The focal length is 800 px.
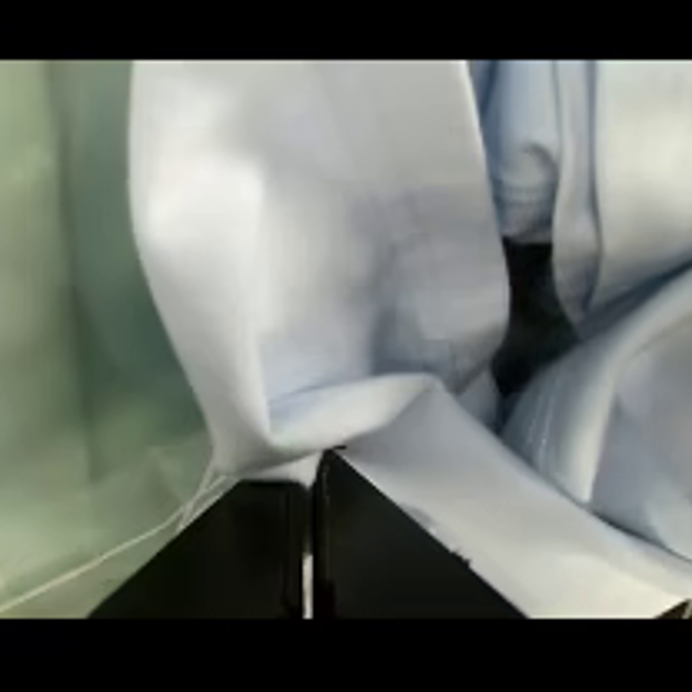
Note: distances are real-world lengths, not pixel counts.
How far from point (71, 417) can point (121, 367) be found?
0.040 feet

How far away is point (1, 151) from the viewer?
0.111m

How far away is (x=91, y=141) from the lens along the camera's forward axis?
4.62 inches

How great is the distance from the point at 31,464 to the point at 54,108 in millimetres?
62

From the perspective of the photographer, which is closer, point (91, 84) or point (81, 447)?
point (91, 84)

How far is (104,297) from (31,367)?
1.6 centimetres

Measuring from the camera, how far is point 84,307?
13.0 centimetres

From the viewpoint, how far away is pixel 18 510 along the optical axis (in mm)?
142

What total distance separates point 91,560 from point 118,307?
5.6 centimetres

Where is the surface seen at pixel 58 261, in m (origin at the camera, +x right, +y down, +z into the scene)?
(-0.045, -0.013, 0.124)

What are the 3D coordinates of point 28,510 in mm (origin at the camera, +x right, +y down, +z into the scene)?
(-58, 30, 143)

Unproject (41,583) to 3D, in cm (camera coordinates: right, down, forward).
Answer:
(-5.9, 4.6, 15.3)

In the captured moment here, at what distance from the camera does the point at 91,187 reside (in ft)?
0.396

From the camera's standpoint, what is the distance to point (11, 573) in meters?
0.147

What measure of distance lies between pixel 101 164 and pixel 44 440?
5.0 cm

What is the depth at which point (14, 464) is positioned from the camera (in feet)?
0.447

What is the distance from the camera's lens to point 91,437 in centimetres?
14.4

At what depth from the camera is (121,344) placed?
0.453ft
